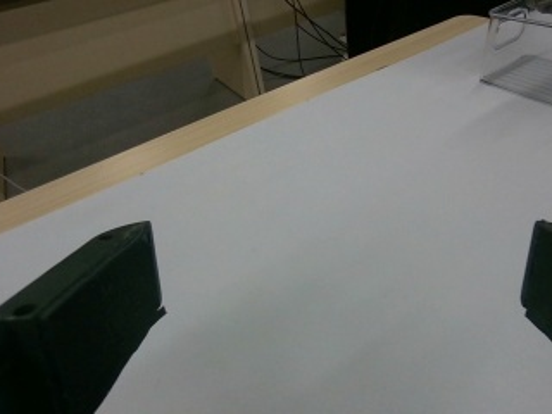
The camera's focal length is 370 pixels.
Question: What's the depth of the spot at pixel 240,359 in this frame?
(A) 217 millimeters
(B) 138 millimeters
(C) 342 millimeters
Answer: (A)

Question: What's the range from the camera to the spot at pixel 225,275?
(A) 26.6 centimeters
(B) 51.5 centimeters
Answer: (A)

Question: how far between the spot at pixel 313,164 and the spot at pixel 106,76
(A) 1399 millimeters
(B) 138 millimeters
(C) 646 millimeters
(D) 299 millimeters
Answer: (A)

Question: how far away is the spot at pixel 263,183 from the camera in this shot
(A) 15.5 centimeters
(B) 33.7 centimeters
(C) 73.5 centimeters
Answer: (B)

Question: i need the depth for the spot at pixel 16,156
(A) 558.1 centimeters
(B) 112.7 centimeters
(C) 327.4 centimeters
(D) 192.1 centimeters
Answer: (D)

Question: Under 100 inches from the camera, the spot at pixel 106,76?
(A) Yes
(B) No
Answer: (A)

